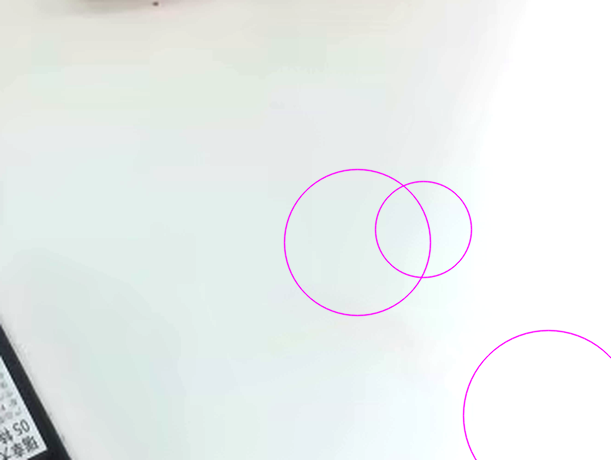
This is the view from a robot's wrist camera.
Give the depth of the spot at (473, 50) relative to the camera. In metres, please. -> ~0.474 metres
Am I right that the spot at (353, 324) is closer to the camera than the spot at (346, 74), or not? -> yes
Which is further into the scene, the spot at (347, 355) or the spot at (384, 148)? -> the spot at (384, 148)
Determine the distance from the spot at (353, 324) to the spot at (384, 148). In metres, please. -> ~0.086 metres
